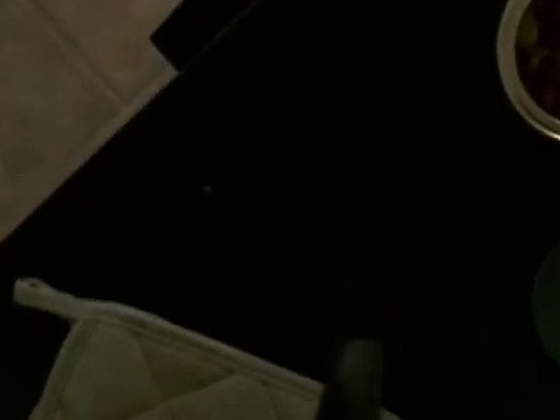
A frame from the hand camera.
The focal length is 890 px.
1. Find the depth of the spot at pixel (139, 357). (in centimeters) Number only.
48.9
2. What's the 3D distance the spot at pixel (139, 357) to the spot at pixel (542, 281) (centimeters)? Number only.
21.7
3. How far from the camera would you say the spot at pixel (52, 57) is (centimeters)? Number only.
129.4
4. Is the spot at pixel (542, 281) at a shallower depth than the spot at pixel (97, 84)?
Yes.
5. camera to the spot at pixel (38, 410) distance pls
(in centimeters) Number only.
51.3
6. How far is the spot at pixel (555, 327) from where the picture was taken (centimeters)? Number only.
44.7
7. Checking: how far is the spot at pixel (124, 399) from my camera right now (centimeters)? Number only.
49.3
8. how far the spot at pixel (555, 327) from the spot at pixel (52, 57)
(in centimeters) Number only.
98.9
